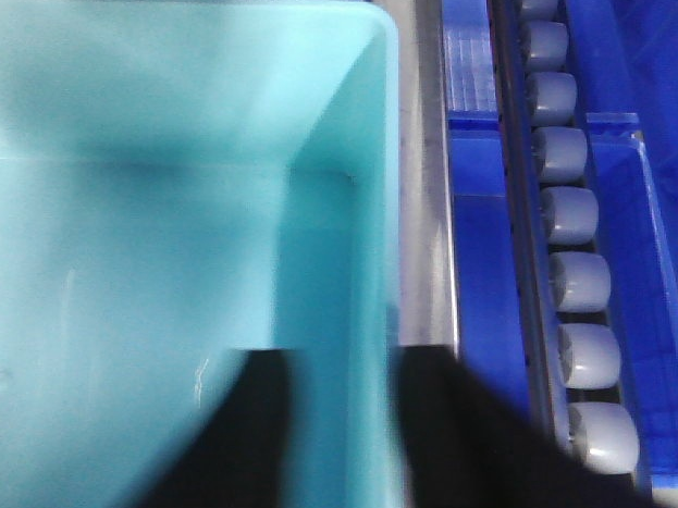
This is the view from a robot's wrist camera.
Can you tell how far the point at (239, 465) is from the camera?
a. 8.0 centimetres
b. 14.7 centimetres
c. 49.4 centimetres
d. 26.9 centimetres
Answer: a.
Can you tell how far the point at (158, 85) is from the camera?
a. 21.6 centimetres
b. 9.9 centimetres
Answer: a.
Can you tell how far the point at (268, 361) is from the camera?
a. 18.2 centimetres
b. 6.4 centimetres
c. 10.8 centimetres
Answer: c.
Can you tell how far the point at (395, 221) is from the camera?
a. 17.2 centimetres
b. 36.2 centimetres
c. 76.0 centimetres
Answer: a.
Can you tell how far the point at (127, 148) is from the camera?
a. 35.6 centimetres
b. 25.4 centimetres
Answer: b.
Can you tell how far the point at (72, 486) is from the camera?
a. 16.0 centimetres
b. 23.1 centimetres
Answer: b.
